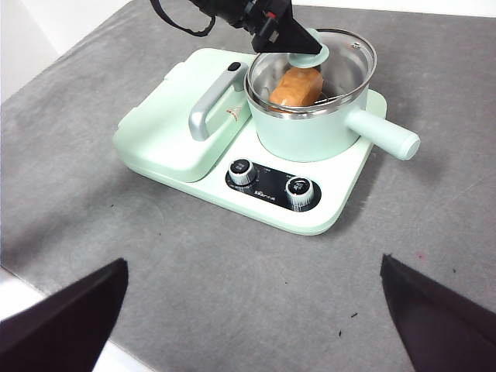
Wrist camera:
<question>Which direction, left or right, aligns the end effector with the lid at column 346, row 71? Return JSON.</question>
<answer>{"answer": "right"}</answer>
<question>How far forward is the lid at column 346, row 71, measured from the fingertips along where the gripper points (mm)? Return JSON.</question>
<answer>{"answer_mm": 356}</answer>
